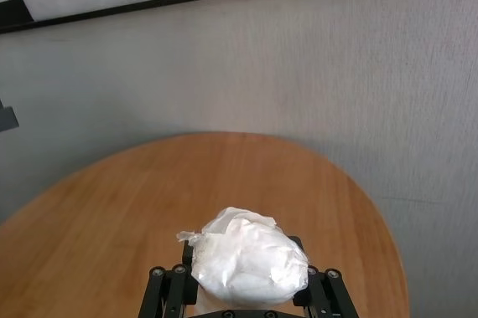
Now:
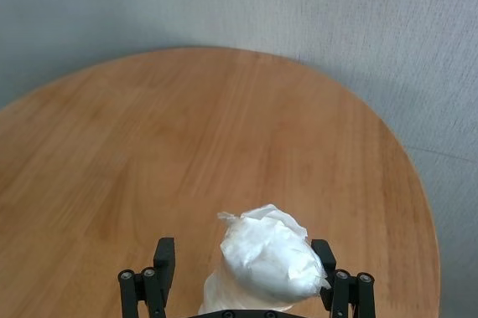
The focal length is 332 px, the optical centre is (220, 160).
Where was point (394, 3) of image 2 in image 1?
[342, 88]
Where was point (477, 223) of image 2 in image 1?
[460, 259]
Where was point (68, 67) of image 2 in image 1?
[81, 160]
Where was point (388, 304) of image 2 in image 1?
out of view
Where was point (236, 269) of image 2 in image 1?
moved
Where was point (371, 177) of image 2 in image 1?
[345, 222]
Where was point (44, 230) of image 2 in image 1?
[78, 297]
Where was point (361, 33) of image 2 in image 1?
[322, 111]
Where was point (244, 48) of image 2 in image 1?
[233, 130]
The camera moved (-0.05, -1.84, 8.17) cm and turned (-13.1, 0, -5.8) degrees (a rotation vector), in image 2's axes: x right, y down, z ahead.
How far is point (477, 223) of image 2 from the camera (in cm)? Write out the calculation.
Match in image 1: (460, 259)
Lens distortion: small
With the camera's turn undone = (460, 259) rotated by (13.1, 0, 5.8) degrees = (442, 203)
Parallax in x = 442 - 477 = -35 px
Pixels from centre = 442 - 220 = 222 px
Depth = (focal length * move right - pixels from centre * move ahead) / parallax = (332 * (-0.05) - 222 * 8.17) / (-35) = (-16.6 - 1813.74) / (-35) = -1830.34 / (-35) = 52.3 cm
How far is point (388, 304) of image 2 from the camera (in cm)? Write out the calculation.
Match in image 1: out of view, so can't triangulate
Estimated depth ~ 23.9 cm
